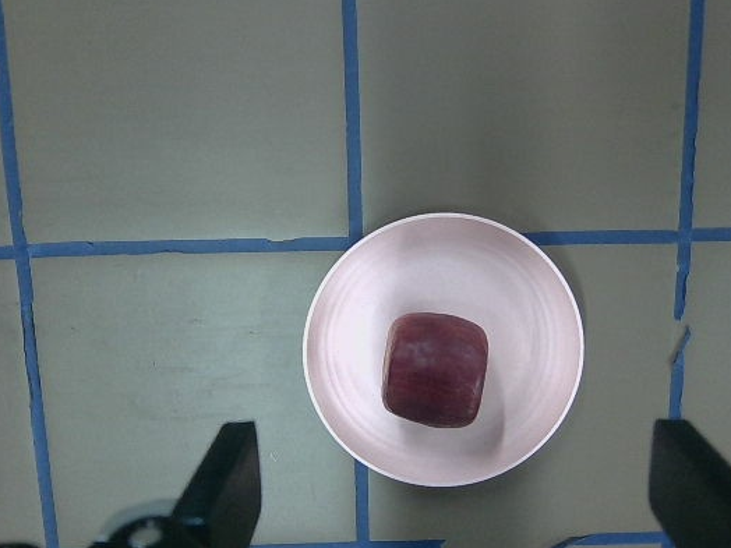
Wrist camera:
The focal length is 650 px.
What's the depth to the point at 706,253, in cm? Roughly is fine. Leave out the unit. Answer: 46
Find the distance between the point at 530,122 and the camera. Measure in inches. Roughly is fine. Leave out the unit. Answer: 18
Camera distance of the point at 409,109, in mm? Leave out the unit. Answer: 451
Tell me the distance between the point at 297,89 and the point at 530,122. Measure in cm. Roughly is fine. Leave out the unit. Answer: 16
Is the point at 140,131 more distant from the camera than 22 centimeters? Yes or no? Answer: yes
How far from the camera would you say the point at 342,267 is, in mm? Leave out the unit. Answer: 443
